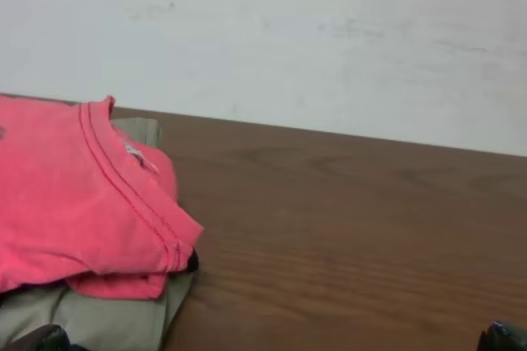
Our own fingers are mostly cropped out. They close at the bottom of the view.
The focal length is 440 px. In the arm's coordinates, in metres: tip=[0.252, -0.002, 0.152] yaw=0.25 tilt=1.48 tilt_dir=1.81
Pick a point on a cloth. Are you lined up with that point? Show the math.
Cloth: pixel (8, 192)
Where the gripper would land, going straight down: below the image
Error right in the image ~ -0.140 m
Error up in the image ~ 0.140 m
Image right, in the arm's axes = (cos(yaw), sin(yaw)) = (cos(0.25), sin(0.25)) = (0.969, 0.247)
Image up, in the arm's axes = (-sin(yaw), cos(yaw)) = (-0.247, 0.969)
Move = error right * image right + error up * image up = -0.140 * (0.969, 0.247) + 0.140 * (-0.247, 0.969) = (-0.170, 0.101) m
Target = tip + move = (0.252, -0.002) + (-0.170, 0.101) = (0.082, 0.099) m
Length of the move = sqrt((-0.170)**2 + 0.101**2) = 0.198 m
Lined up (within 0.02 m)? 0.198 >= 0.02, so no
